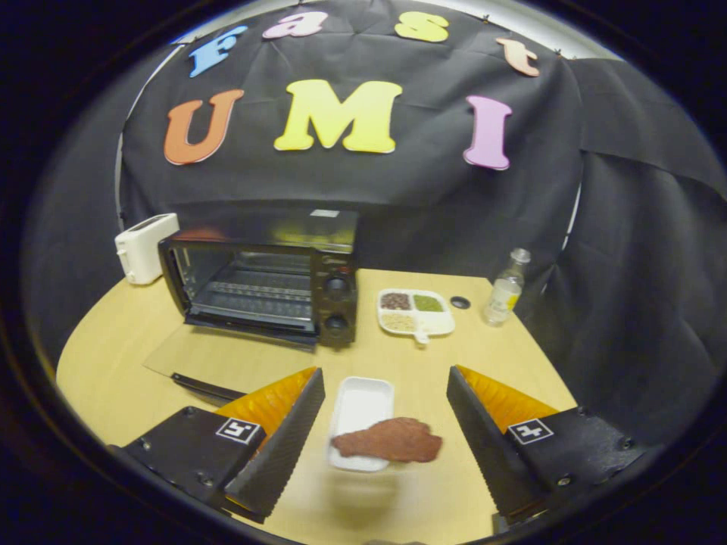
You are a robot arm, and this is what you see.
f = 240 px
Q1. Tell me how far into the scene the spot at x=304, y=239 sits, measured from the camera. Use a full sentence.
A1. From the viewpoint of this photo, the spot at x=304, y=239 is 358 millimeters away.

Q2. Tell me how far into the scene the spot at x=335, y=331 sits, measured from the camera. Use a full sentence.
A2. The spot at x=335, y=331 lies at roughly 376 millimeters from the camera.

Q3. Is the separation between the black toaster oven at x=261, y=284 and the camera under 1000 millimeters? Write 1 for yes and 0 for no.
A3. 1

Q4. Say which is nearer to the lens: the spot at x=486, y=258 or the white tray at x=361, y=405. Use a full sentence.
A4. In the comparison between the spot at x=486, y=258 and the white tray at x=361, y=405, the closer to the camera is the white tray at x=361, y=405.

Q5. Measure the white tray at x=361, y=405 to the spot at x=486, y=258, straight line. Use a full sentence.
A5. In the real scene, the white tray at x=361, y=405 and the spot at x=486, y=258 are separated by 696 millimeters, point to point.

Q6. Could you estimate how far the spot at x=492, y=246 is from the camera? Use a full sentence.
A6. Along the camera's viewing axis, the spot at x=492, y=246 is 748 millimeters out.

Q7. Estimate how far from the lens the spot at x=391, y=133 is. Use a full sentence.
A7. Seen from the camera, the spot at x=391, y=133 lies at a depth of 599 millimeters.

